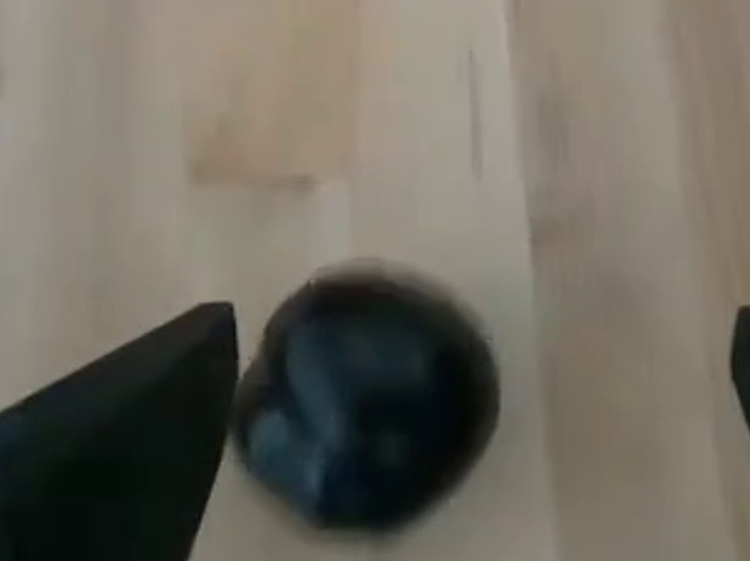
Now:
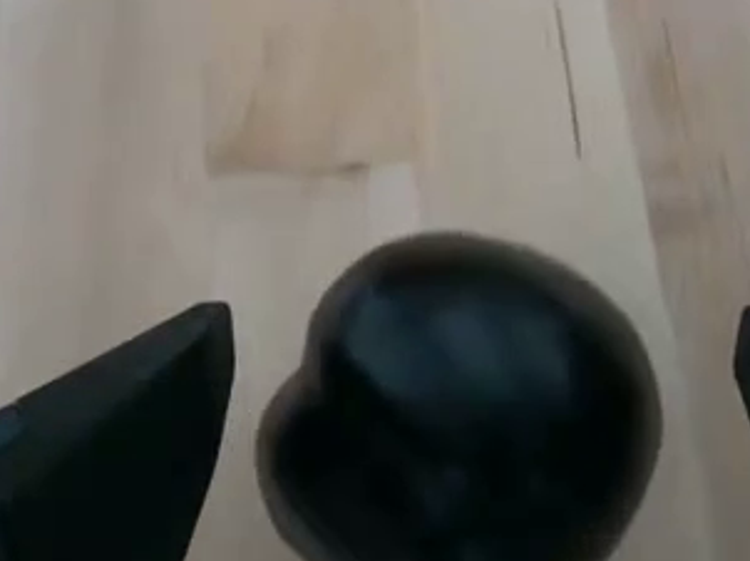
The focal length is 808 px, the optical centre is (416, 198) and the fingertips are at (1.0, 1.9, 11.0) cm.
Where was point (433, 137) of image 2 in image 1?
[364, 160]
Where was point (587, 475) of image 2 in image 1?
[436, 447]
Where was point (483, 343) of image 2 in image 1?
[374, 361]
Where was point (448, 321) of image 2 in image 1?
[353, 343]
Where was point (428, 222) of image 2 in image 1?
[357, 235]
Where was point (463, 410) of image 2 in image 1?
[357, 408]
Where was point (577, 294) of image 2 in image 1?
[445, 323]
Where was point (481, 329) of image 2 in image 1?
[374, 351]
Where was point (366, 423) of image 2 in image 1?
[295, 412]
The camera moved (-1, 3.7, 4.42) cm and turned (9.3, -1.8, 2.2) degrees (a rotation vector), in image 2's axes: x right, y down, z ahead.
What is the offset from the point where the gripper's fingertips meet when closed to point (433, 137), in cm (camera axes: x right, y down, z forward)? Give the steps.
In image 1: (364, 160)
Lens distortion: small
Corrected for the turn = (364, 160) rotated by (-9.3, 1.8, -2.2) degrees = (390, 293)
Shift in y = 293 - 137 = 156 px
Pixels from centre = 293 - 198 = 95 px
Depth = (focal length * move down - pixels from centre * move ahead) / shift = (808 * 3.7 - 95 * 4.42) / 156 = (2989.6 - 419.9) / 156 = 2569.7 / 156 = 16.5 cm
Right of the camera = (x - centre x) * depth / focal length = (433 - 416) * 16.5 / 808 = 0.3 cm
Down from the camera = (y - centre y) * depth / focal length = (137 - 198) * 16.5 / 808 = -1.2 cm
Offset = (right, down, depth) - fingertips = (0.3, -1.2, 16.5) - (1.0, 1.9, 11.0) = (-0.7, -3.1, 5.5) cm
Would the fingertips close on that exact spot? no
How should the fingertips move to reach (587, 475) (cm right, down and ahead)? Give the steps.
In image 1: (436, 447)
Lens distortion: small
Corrected for the turn = (436, 447) rotated by (-9.3, 1.8, -2.2) degrees = (477, 599)
Shift in y = 599 - 475 = 124 px
Pixels from centre = 599 - 198 = 401 px
Depth = (focal length * move down - pixels from centre * move ahead) / shift = (808 * 3.7 - 401 * 4.42) / 124 = (2989.6 - 1772.42) / 124 = 1217.18 / 124 = 9.8 cm
Right of the camera = (x - centre x) * depth / focal length = (587 - 416) * 9.8 / 808 = 2.1 cm
Down from the camera = (y - centre y) * depth / focal length = (475 - 198) * 9.8 / 808 = 3.4 cm
Offset = (right, down, depth) - fingertips = (2.1, 3.4, 9.8) - (1.0, 1.9, 11.0) = (1.1, 1.5, -1.2) cm
Would the fingertips close on that exact spot? maybe
